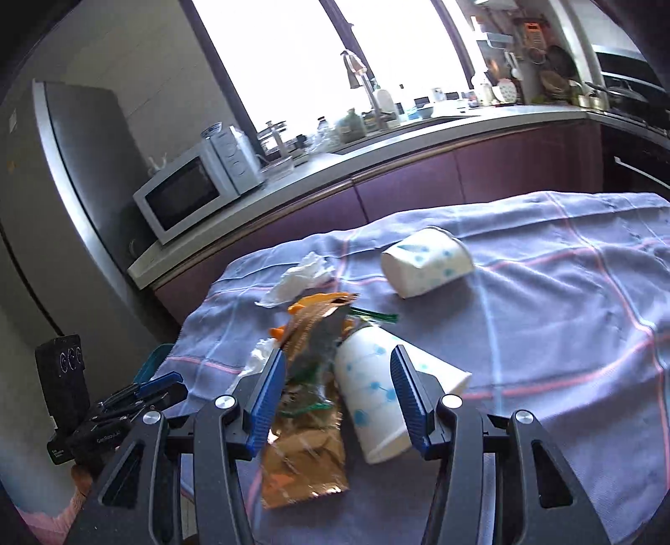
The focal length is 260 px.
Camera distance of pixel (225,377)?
Roughly 0.273m.

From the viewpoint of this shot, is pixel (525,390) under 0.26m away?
Yes.

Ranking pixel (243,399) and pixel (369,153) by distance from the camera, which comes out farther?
Pixel (369,153).

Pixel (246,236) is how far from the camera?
Roughly 0.675m.

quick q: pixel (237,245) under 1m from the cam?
Yes.

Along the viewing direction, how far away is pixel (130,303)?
Roughly 0.619m.

